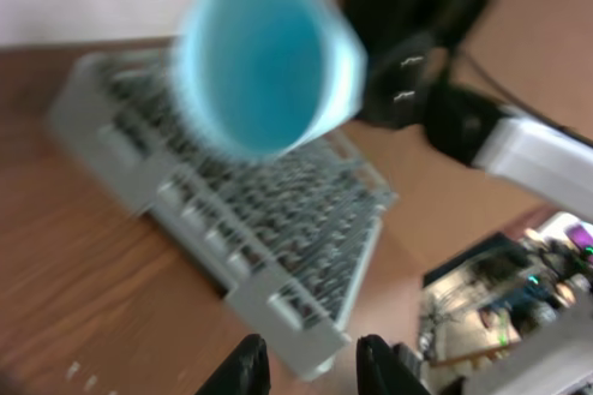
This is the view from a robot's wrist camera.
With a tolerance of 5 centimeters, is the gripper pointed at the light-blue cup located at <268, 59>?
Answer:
nope
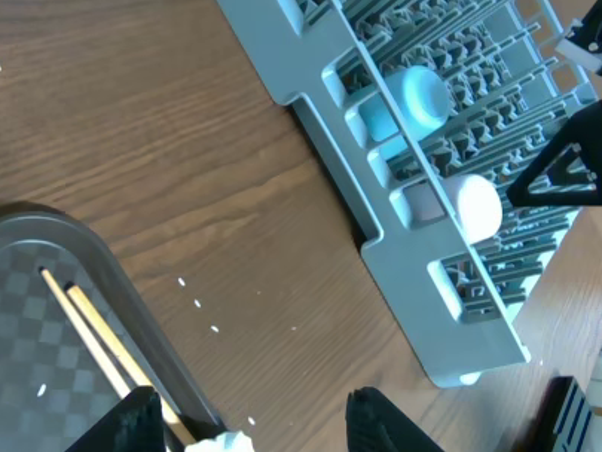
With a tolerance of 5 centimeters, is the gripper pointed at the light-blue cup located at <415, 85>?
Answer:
nope
